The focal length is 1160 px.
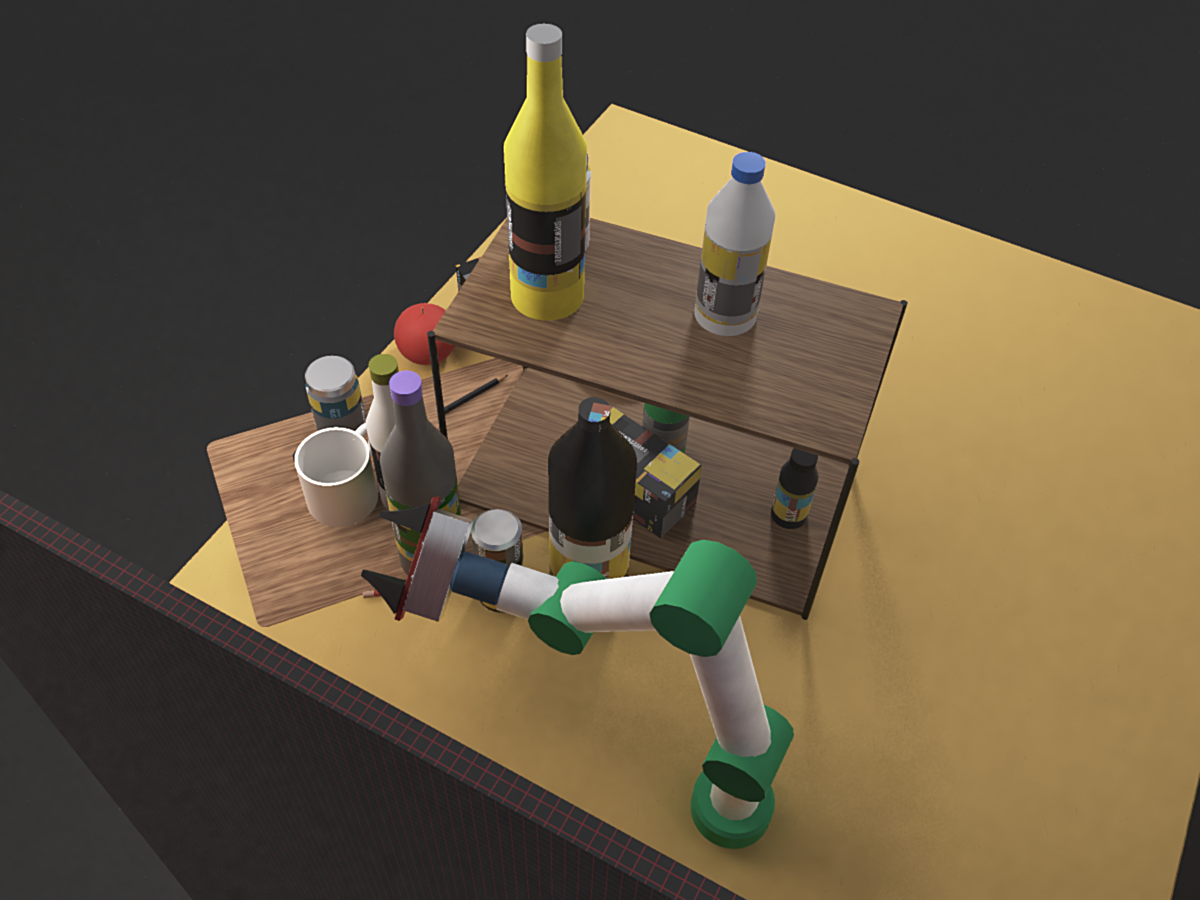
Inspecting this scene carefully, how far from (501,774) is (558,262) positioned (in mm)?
576

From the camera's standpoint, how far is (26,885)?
1777 millimetres

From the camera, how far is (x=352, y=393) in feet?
4.54

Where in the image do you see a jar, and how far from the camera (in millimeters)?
(334,394), 1369 millimeters

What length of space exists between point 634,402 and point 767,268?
310mm

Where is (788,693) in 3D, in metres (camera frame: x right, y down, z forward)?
(0.203, 0.262, 1.243)

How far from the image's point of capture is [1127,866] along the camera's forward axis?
3.730 feet

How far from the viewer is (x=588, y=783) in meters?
1.18

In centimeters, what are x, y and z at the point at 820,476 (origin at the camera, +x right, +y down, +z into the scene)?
(27.0, 3.2, 141.6)

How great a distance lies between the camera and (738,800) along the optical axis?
1081 mm

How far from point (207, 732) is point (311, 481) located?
42.9 cm

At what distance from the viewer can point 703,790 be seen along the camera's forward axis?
1.14 metres

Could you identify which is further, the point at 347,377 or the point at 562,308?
the point at 347,377

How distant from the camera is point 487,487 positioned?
54.83 inches

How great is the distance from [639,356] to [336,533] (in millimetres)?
445

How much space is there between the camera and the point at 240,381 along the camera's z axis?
7.951 ft

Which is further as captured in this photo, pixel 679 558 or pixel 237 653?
pixel 679 558

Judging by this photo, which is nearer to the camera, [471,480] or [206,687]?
[206,687]

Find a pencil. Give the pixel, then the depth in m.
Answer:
(473,394), 1.483 m
